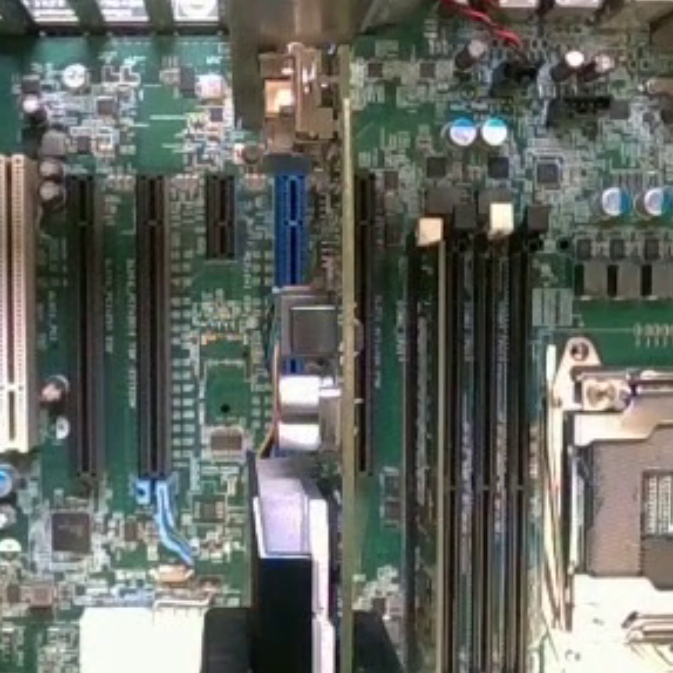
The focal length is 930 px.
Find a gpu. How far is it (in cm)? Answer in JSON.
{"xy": [298, 582], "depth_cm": 14.3}
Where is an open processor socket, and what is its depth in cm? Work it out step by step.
Pixel: (662, 498)
Opposite edges: (669, 371), (669, 641)
Apparent size = 641 - 371 = 270 px
Real size ≈ 8.2 cm
Depth = focal length · real size / apparent size = 930 · 8.2 / 270 = 28.2 cm
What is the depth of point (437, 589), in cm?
28.1
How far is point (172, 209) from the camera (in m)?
0.275
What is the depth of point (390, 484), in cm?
28.0
